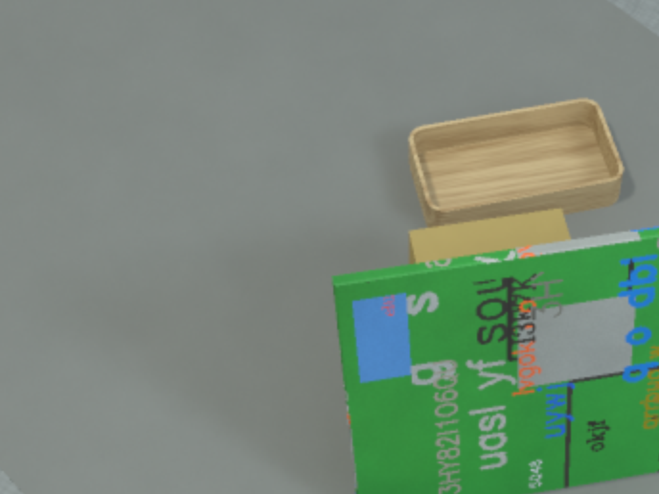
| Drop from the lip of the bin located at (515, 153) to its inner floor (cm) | 1.4 |
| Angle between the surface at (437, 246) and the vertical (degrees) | 90 |
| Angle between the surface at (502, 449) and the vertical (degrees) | 13 |
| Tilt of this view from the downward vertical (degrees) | 36 |
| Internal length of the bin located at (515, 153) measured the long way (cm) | 7.1 |
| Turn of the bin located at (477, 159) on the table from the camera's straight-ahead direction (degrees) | 83 |
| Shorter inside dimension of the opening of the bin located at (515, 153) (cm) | 3.8 |
